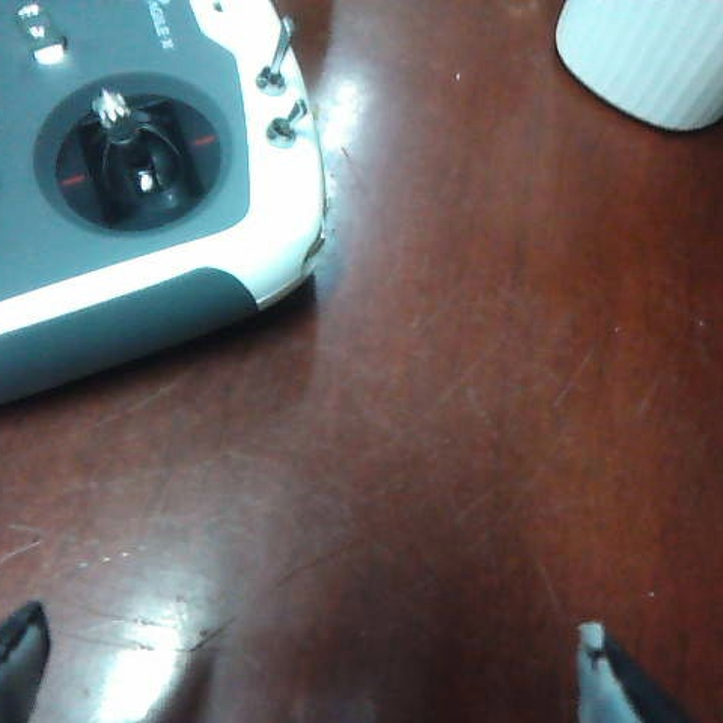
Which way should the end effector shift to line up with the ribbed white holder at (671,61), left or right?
right
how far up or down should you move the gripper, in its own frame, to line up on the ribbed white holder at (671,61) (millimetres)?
53 mm up
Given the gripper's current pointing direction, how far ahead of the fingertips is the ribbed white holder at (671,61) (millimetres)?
226 mm
